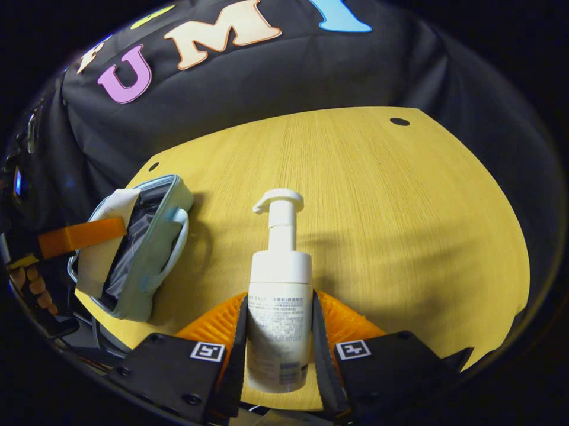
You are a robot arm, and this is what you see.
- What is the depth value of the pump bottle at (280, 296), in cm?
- It's about 11.0 centimeters away.
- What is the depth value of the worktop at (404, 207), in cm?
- It's about 23.4 centimeters away.
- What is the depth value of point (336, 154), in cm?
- It's about 34.6 centimeters away.
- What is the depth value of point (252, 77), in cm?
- It's about 44.2 centimeters away.
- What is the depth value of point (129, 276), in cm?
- It's about 18.8 centimeters away.
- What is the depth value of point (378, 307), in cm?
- It's about 16.6 centimeters away.
